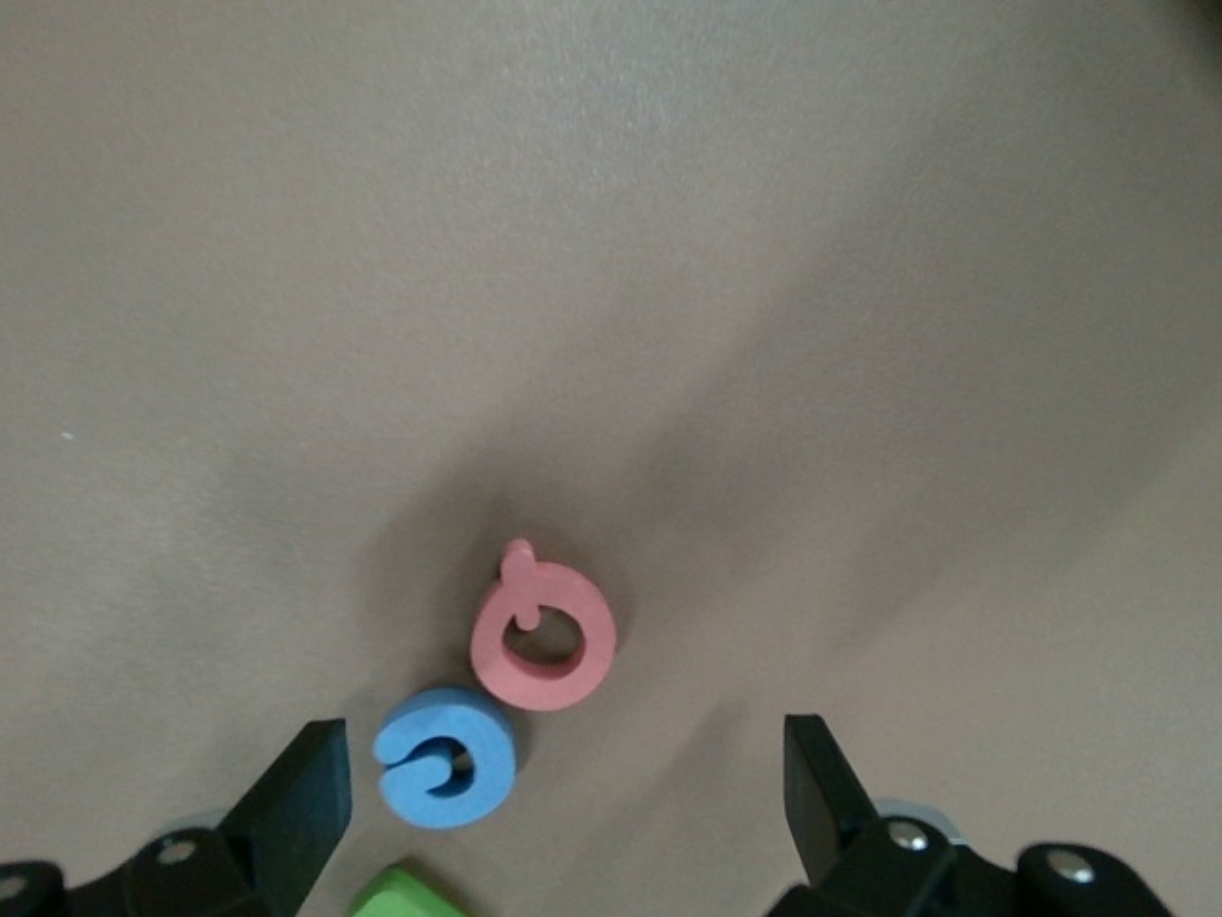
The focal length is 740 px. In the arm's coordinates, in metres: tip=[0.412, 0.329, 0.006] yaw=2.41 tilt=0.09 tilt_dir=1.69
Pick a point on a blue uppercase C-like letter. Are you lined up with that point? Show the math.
Blue uppercase C-like letter: at (440, 725)
Going straight down, the gripper lands at: (565, 713)
Error right in the image ≈ -0.028 m
Error up in the image ≈ -0.001 m
Image right, in the arm's axes = (cos(yaw), sin(yaw)) = (cos(2.41), sin(2.41)) = (-0.744, 0.668)
Image up, in the arm's axes = (-sin(yaw), cos(yaw)) = (-0.668, -0.744)
Move = error right × image right + error up × image up = -0.028 × (-0.744, 0.668) + (-0.001) × (-0.668, -0.744) = (0.021, -0.018) m
New position = tip + move = (0.412, 0.329) + (0.021, -0.018) = (0.433, 0.311) m
Distance to move = √(0.021² + (-0.018)²) = 0.028 m
Lined up (within 0.02 m)? 0.028 ≥ 0.02, so no
